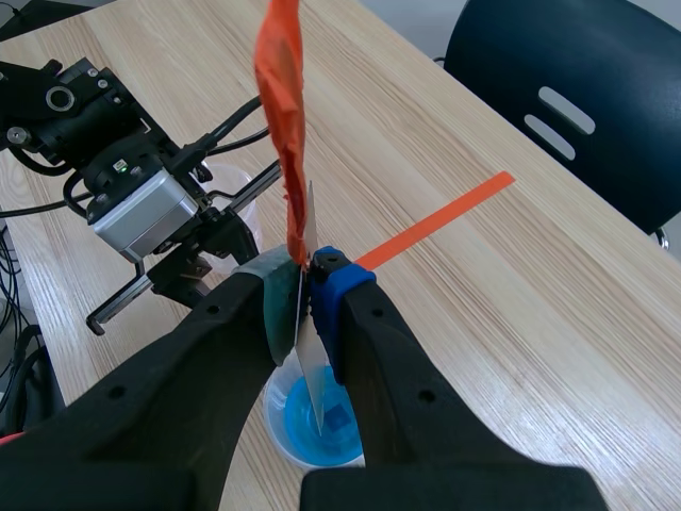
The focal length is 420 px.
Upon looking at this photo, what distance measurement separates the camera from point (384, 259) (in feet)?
1.496

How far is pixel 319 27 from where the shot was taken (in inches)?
25.74

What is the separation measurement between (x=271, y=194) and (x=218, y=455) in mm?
436

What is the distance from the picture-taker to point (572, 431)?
369 mm

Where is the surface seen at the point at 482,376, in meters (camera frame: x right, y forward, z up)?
(0.128, 0.394, -0.117)

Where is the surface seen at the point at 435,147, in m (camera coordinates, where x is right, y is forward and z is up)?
(0.112, 0.528, 0.134)

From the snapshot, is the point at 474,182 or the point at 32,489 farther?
the point at 474,182

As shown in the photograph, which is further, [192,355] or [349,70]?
[349,70]

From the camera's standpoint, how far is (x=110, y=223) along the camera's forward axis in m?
0.187

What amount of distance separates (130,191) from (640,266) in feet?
1.590

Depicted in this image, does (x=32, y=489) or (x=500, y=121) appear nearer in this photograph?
(x=32, y=489)

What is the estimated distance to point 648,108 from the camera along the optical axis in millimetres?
531

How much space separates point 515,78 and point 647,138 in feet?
0.717

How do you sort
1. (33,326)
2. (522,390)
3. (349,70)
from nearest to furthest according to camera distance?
(522,390) → (349,70) → (33,326)

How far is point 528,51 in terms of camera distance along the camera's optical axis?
0.626 meters

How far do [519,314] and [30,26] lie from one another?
1279 millimetres

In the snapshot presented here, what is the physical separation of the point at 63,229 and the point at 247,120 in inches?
10.35

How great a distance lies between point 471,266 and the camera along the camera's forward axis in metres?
0.448

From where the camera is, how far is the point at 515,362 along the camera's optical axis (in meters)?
0.399

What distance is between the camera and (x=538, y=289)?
43.3 cm

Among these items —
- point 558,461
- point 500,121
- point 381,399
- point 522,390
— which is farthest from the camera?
point 500,121

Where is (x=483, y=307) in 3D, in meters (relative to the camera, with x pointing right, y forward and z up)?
(0.140, 0.427, -0.055)

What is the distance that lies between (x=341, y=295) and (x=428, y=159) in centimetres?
45.2
